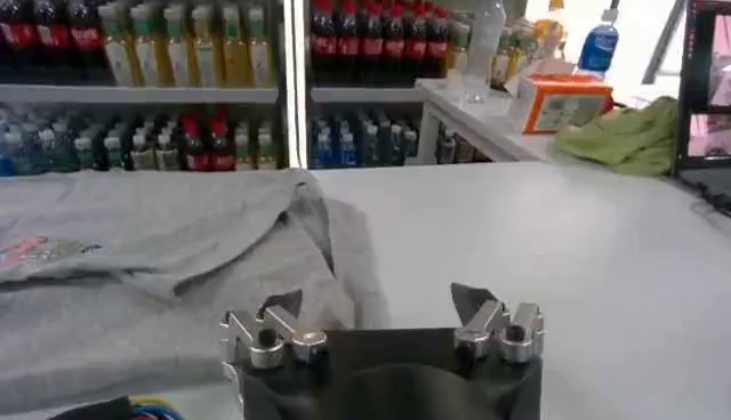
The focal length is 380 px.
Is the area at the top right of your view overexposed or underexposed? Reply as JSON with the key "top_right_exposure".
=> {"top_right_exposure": "overexposed"}
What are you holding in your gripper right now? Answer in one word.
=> Nothing
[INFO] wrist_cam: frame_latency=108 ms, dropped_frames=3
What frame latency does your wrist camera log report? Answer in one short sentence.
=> The log reports a frame latency of 108 ms.
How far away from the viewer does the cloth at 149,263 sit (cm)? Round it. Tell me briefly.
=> It's 29 centimetres away.
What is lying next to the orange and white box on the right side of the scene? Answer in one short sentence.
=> A crumpled green cloth is lying next to the box.
